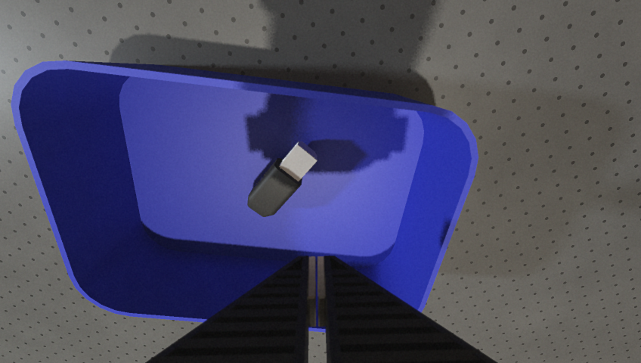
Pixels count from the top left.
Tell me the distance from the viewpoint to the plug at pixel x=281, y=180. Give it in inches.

It's 5.6 inches away.

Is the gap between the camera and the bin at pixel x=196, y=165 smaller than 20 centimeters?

Yes

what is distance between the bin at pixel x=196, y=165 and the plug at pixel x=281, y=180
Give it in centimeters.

Best guess: 5.8 centimeters.

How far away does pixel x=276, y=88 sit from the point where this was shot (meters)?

0.091 meters from the camera.

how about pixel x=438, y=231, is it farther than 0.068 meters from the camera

Yes

